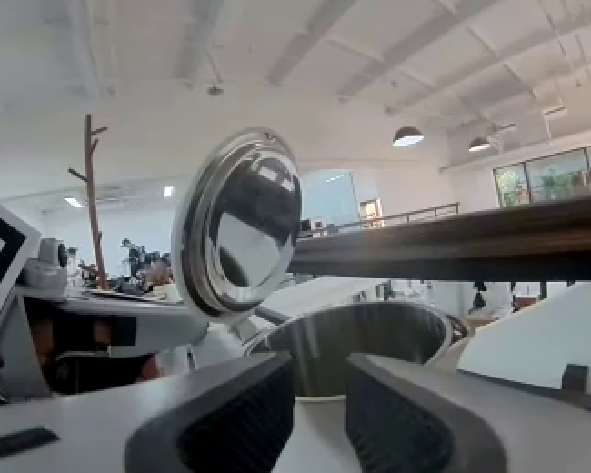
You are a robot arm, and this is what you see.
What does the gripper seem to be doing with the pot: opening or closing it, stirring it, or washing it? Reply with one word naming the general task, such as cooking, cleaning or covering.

Covering

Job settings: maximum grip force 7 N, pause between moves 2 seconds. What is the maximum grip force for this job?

The maximum grip force is 7 N.

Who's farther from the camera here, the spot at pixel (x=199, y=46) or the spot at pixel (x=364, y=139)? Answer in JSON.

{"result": "spot at pixel (x=364, y=139)"}

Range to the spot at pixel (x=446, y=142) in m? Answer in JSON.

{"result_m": 5.47}

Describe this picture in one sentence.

A gripper with two dark fingers is in front of an open round metal container with a shiny round lid raised beside it, in a bright room with a white ceiling and hanging lamps.

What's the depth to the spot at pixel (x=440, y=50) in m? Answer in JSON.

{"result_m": 3.54}

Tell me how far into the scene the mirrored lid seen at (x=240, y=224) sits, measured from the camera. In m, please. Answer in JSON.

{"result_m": 0.16}

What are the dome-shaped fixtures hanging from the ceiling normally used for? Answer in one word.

Lighting

